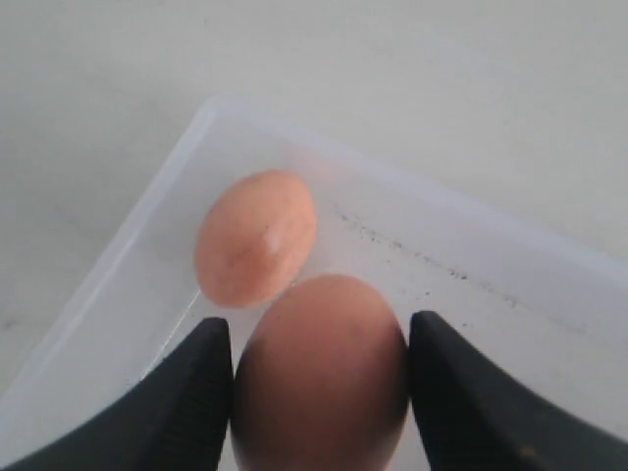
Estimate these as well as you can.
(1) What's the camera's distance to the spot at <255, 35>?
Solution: approximately 27.6 centimeters
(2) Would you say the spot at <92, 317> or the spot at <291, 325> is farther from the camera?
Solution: the spot at <92, 317>
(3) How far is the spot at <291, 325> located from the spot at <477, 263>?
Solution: approximately 12.0 centimeters
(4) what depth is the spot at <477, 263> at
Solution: approximately 20.4 centimeters
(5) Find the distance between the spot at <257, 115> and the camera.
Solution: approximately 25.6 centimeters
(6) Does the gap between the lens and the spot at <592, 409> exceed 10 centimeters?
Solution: yep
